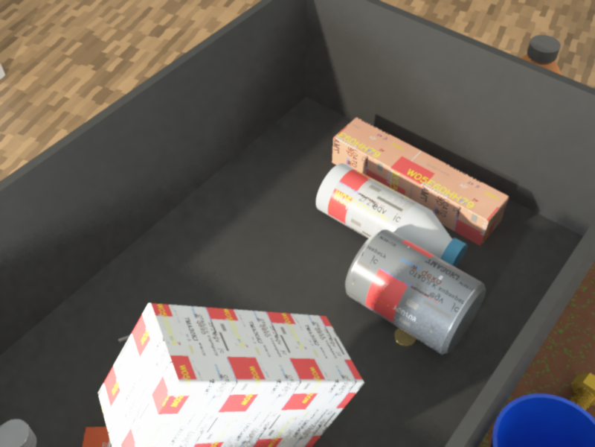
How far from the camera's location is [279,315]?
0.510 meters

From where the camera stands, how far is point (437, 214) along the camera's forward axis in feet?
2.410

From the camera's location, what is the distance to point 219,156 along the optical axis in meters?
0.780

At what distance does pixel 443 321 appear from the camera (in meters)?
0.592

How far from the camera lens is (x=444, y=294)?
1.956ft

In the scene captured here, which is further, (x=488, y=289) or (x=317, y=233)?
(x=317, y=233)

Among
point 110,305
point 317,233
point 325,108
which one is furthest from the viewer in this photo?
point 325,108

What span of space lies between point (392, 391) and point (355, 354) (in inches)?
1.89

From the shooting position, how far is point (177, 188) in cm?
74.3

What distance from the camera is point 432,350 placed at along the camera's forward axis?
0.643 m

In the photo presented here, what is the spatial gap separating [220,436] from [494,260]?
1.203ft

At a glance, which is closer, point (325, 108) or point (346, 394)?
point (346, 394)

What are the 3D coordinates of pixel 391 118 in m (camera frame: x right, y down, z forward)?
(0.109, -0.121, 0.802)

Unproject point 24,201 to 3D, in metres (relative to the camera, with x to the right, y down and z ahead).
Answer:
(-0.226, -0.018, 0.573)

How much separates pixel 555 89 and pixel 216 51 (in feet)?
1.066

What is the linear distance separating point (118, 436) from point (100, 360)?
193 mm

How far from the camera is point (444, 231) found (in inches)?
26.75
